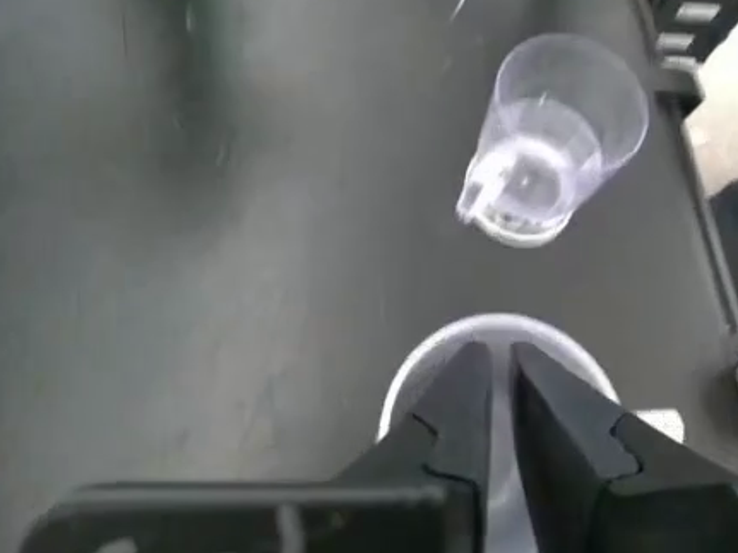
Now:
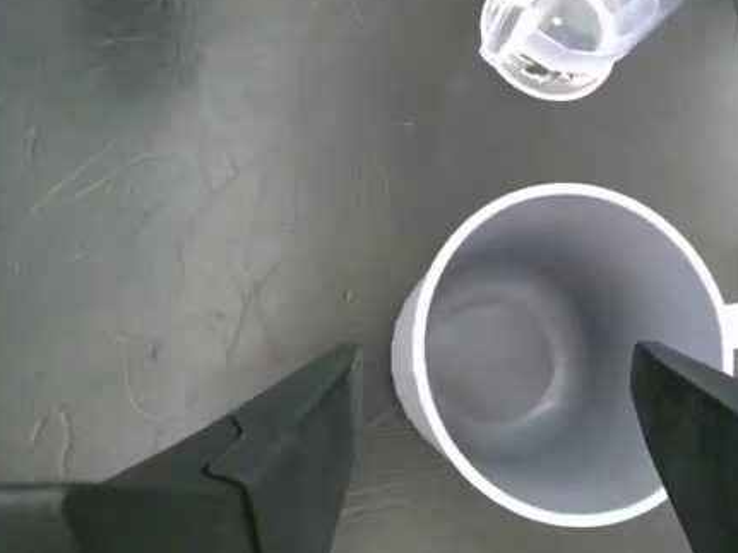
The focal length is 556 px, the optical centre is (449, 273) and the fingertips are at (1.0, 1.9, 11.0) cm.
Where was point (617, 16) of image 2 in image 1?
[572, 178]
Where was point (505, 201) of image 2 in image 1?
[453, 327]
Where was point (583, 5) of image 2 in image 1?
[547, 169]
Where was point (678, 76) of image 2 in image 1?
[630, 227]
